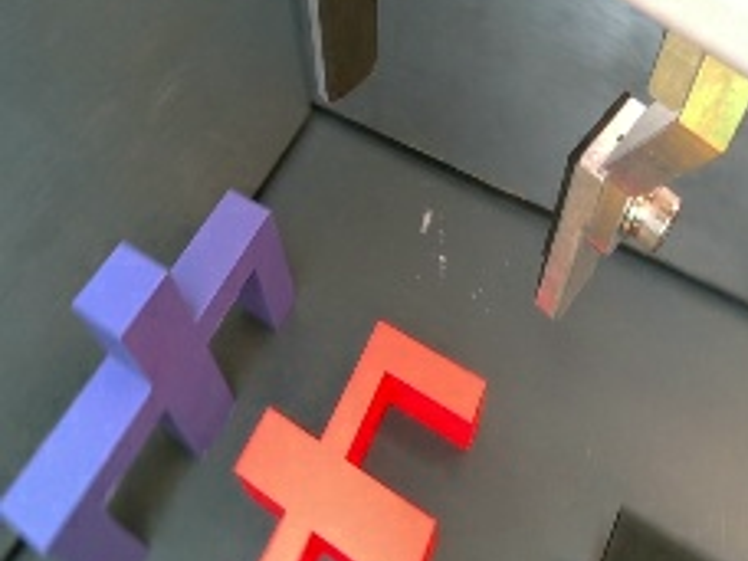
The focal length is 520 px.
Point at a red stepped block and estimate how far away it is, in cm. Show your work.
Position in the image: (329, 506)
Opposite edges: (247, 486), (432, 553)
Apparent size = sqrt((432 - 247)**2 + (553 - 486)**2) = 197 px
True size ~ 9.7 cm
Depth = focal length * true size / apparent size = 520 * 9.7 / 197 = 25.6 cm
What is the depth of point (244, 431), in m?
0.303
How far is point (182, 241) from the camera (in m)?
0.338
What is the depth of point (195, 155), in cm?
34.9
